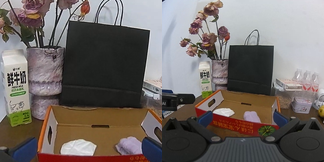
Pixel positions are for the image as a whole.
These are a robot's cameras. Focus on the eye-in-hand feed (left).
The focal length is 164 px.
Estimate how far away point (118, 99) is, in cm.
51.8
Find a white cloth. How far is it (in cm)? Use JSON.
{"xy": [78, 147], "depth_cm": 39.9}
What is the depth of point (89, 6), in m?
0.333
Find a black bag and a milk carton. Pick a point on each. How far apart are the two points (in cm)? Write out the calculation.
Black bag: pixel (104, 66), depth ≈ 48.9 cm
Milk carton: pixel (16, 89), depth ≈ 44.5 cm
Difference across the image ≈ 26.9 cm
Depth difference = 48.9 − 44.5 = 4.4 cm
Total distance = √(difference across the image² + depth difference²) = √(26.9² + 4.4²) = 27.3 cm
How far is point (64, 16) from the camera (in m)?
0.519
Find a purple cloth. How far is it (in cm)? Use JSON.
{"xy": [129, 145], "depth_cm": 37.7}
